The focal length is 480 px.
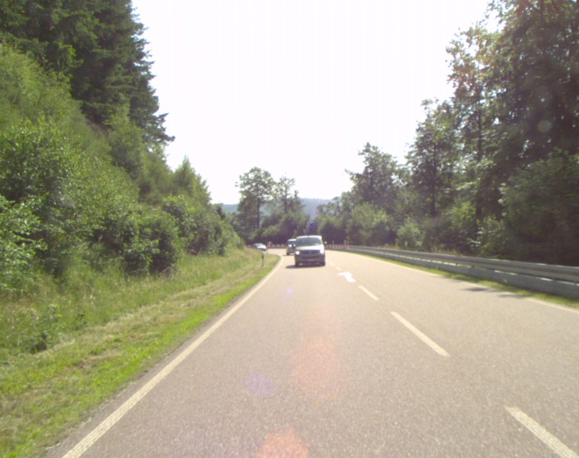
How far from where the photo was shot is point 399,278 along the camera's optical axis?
1934 centimetres

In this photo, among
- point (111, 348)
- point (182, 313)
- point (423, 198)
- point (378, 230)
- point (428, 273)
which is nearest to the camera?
point (111, 348)

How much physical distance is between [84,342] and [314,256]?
2202cm

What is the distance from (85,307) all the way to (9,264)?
9.08 ft

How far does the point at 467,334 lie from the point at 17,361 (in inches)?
283

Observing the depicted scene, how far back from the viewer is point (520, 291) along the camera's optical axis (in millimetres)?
13608

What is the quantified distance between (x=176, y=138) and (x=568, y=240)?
6344 cm

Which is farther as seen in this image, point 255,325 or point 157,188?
point 157,188

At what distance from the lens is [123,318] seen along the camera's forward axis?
36.6 feet

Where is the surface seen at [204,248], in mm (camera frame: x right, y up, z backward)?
(-5149, -1235, -30179)

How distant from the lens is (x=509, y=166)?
31.9 m

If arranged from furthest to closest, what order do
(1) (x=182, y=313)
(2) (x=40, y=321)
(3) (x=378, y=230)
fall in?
(3) (x=378, y=230) → (1) (x=182, y=313) → (2) (x=40, y=321)

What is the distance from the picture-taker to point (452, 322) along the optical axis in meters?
9.28

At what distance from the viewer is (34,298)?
34.8 ft

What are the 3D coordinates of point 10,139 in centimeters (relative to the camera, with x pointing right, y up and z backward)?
(-647, 206, -1160)

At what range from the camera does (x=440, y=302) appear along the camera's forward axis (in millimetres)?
12243

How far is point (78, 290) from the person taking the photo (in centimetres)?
1213

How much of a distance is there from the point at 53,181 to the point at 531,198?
1511 cm

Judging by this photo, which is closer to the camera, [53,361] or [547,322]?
[53,361]

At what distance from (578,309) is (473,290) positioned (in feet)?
14.0

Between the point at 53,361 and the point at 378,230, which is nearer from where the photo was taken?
the point at 53,361

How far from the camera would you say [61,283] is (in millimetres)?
11848

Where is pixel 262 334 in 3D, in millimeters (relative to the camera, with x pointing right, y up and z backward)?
(-460, -1942, -8817)
